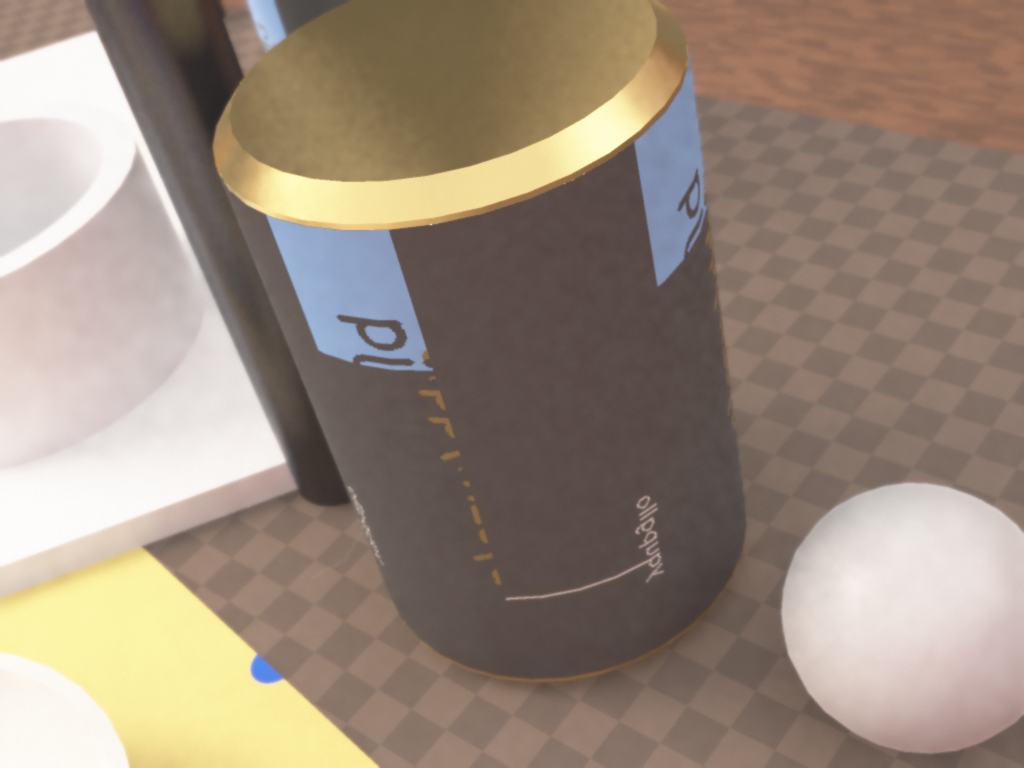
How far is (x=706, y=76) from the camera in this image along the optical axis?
75.77 inches

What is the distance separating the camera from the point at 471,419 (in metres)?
0.20

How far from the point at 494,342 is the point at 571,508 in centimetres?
3.7

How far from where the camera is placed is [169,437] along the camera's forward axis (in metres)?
0.30

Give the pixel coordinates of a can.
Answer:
(503, 315)

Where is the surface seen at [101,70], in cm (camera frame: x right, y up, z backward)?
(-15.0, 11.4, -47.5)

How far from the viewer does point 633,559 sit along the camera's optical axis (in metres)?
0.22

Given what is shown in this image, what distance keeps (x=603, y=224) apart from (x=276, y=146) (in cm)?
4.8

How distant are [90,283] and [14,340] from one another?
0.069ft

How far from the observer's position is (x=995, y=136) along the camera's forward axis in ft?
5.44

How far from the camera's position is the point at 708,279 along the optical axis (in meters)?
0.21

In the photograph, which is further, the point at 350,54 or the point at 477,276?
the point at 350,54

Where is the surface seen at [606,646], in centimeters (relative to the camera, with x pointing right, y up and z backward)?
(1.7, -4.7, -23.1)

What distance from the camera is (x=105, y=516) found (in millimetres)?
288

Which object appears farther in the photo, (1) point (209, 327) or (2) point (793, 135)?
(2) point (793, 135)

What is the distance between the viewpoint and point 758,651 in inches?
9.36

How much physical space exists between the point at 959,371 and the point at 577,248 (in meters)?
0.14
